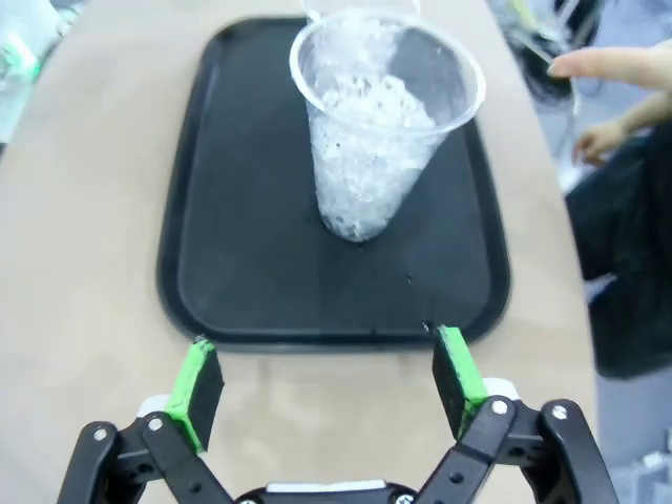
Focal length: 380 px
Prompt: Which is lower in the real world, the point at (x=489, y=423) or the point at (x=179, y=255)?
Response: the point at (x=179, y=255)

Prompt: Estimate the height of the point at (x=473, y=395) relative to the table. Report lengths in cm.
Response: 16.9 centimetres

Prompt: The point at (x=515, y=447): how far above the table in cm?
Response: 17.6 centimetres

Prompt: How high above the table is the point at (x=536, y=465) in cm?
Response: 17.5 centimetres

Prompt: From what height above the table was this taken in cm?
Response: 26.8 centimetres

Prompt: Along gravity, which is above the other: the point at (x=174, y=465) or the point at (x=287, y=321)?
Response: the point at (x=174, y=465)

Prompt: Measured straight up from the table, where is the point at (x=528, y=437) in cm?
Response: 18.0 centimetres

